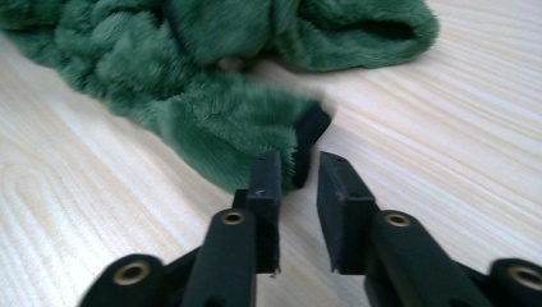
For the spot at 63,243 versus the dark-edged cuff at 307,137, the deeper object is the spot at 63,243.
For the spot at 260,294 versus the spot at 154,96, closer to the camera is the spot at 260,294.
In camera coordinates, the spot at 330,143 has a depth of 0.152 metres.
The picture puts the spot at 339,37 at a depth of 0.183 metres.
